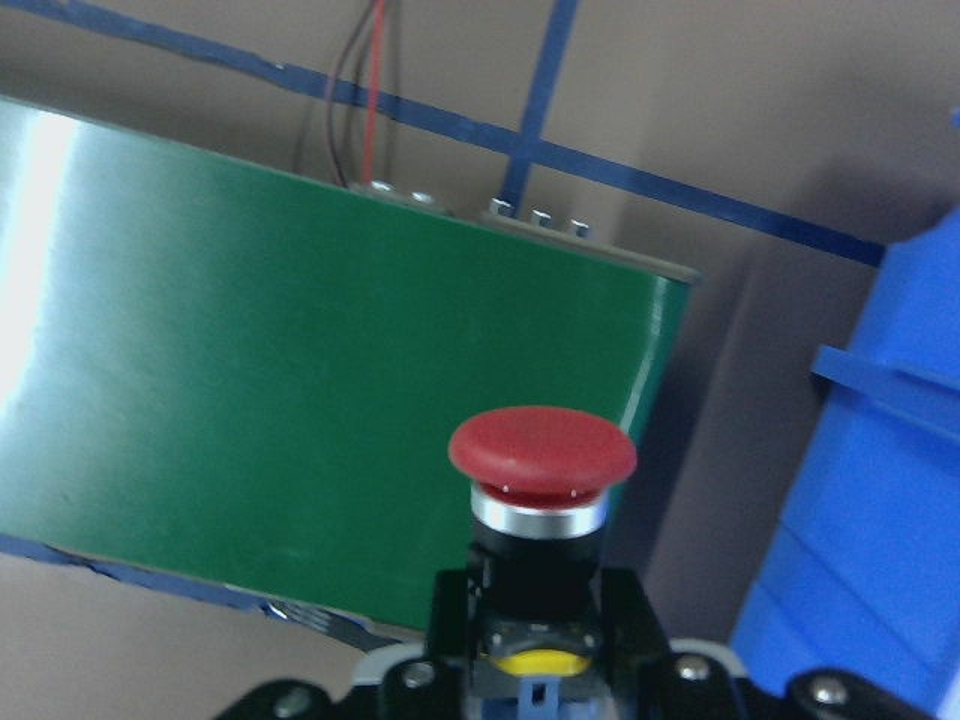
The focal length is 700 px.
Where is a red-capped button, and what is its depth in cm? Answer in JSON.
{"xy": [534, 456], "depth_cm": 14.1}
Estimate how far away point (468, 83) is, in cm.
29.3
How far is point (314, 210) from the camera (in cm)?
23.2
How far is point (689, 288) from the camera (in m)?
0.244
